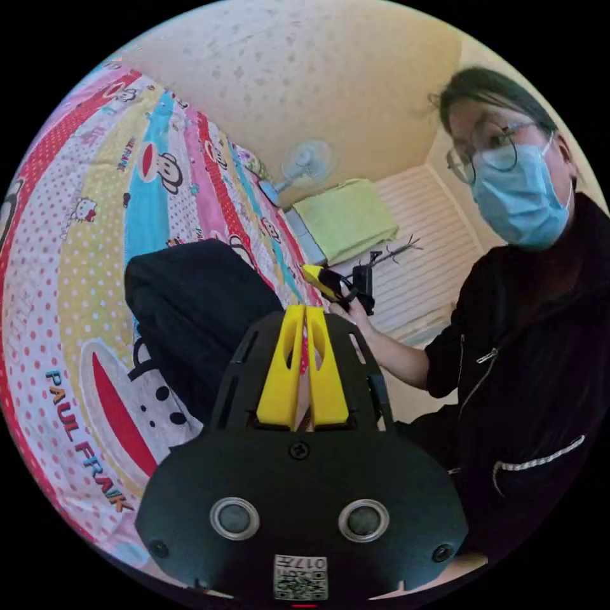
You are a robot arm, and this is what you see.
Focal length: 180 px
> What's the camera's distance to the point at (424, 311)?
Close to 261.8cm.
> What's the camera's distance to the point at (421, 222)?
Close to 241.4cm.
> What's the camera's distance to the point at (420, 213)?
Close to 240.2cm.
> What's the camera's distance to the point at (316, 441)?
Close to 4.9cm.
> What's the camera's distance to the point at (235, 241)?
Close to 58.6cm.
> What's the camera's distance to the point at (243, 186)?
Close to 88.1cm.
